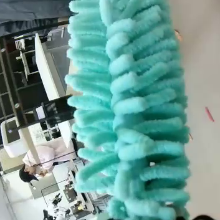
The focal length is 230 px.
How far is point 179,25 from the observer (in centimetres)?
42.7

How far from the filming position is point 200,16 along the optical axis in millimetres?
367

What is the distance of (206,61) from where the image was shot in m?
0.394

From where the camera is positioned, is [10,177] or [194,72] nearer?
[194,72]

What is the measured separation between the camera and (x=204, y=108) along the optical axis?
1.426ft

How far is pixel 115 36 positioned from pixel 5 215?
553.3 centimetres

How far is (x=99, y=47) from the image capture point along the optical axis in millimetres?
122

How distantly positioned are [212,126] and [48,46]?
223.0cm

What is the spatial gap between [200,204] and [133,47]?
0.556m

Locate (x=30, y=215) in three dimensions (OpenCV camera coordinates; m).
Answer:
(-2.124, 2.653, 5.117)

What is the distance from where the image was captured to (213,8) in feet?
1.099

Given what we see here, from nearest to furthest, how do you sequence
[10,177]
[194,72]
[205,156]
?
[194,72] < [205,156] < [10,177]

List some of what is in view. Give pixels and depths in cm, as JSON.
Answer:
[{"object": "teal duster", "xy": [130, 111], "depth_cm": 10.8}]

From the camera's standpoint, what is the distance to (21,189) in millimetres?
5319

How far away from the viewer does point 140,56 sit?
11.5 centimetres

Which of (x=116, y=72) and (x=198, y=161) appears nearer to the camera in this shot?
(x=116, y=72)

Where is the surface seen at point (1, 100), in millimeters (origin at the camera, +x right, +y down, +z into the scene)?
(-3059, -321, 5803)

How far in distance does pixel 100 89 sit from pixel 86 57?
0.066 feet
